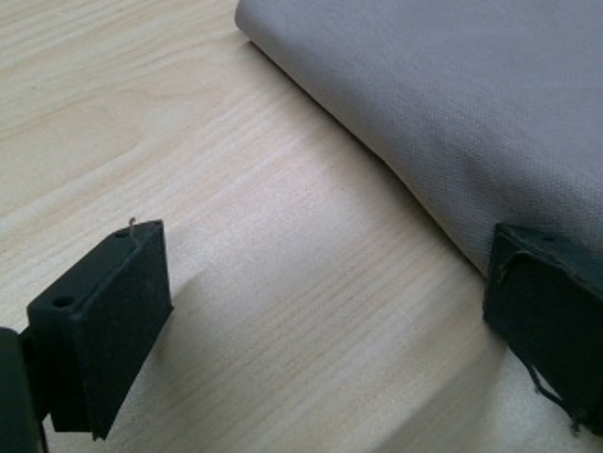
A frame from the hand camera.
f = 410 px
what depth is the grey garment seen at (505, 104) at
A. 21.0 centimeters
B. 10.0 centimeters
B.
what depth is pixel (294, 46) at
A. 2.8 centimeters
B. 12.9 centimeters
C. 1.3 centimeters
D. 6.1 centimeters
B.
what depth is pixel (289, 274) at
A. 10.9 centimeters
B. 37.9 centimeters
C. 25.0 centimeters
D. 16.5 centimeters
A.
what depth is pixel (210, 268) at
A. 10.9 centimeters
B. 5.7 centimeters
A.
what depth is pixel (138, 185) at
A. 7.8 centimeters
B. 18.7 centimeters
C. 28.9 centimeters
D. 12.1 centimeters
D.
